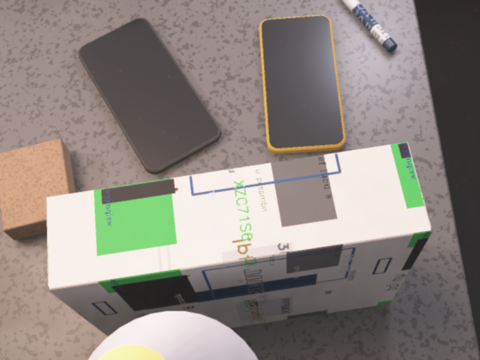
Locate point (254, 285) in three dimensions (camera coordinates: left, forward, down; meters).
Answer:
(-0.009, 0.421, 0.067)

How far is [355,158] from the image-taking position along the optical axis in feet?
1.282

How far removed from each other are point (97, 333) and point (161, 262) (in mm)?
191

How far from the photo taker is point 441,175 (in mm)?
568

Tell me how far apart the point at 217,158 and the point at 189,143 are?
2.9 cm

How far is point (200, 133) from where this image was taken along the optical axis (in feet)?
1.939

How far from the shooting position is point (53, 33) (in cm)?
65.8

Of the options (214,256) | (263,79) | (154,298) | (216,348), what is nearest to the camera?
(216,348)

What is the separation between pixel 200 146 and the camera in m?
0.587

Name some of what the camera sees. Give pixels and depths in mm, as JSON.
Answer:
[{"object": "box", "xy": [32, 185], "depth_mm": 562}]

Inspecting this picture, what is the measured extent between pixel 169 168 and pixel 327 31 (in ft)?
0.658

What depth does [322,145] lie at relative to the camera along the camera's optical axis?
1.897 feet

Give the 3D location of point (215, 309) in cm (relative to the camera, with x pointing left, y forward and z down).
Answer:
(1.7, 46.4, 9.1)

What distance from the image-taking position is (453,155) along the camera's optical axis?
1608 mm

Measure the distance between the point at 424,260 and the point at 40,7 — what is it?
44.9cm

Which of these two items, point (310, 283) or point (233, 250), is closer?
point (233, 250)

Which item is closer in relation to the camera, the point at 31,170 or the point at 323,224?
the point at 323,224

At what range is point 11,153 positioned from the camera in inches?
22.69
